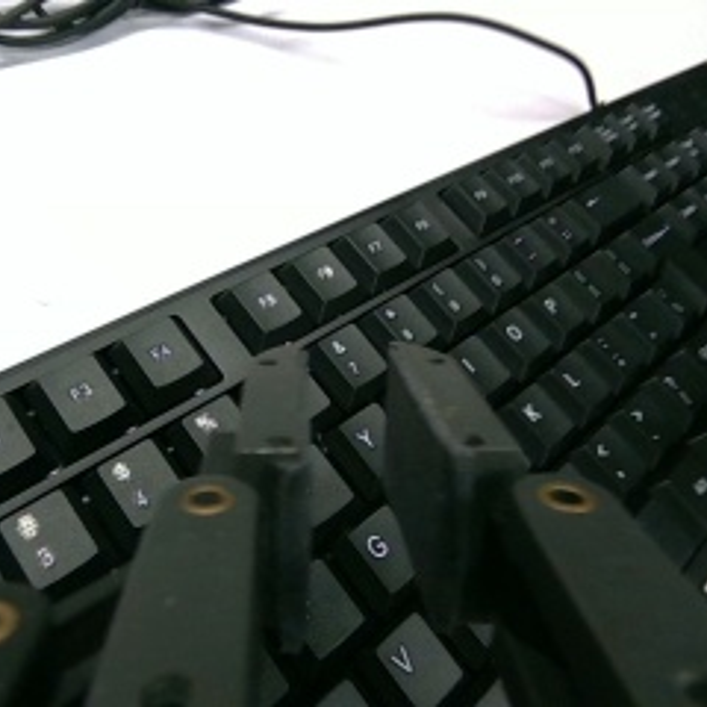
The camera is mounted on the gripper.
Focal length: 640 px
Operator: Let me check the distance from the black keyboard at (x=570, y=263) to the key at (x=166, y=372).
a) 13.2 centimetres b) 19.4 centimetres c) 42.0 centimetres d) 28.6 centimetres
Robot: a
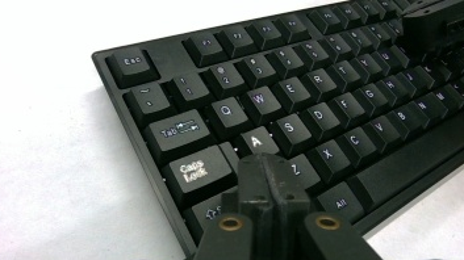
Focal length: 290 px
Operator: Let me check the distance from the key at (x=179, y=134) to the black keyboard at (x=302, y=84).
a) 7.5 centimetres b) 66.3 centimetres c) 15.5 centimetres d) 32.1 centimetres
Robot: a
